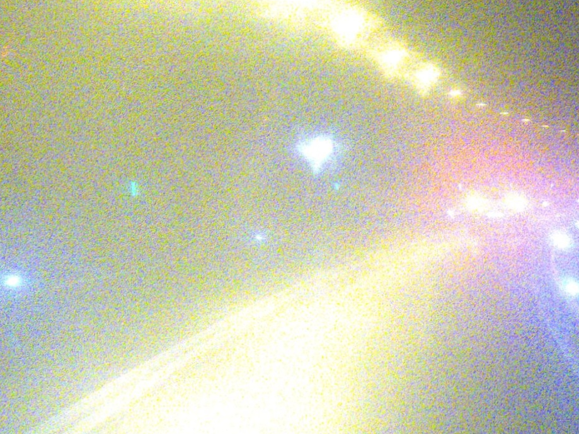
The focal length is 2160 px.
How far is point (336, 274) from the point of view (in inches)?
1416

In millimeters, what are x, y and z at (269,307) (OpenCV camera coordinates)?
(-243, 1091, 26390)

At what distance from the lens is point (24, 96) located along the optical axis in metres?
35.9

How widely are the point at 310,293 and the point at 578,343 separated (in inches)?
352

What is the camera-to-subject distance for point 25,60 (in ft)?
116

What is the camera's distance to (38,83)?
36.8m

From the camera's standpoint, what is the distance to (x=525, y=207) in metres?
67.4

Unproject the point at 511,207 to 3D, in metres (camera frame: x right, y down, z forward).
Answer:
(6.96, -0.30, 67.49)

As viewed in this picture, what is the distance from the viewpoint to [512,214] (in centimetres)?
6736

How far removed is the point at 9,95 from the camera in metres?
34.8

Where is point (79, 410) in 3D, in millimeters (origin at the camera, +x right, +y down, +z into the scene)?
(-1389, 1271, 14332)

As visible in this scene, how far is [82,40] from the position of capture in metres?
38.6

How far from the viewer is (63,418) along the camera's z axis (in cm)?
1360
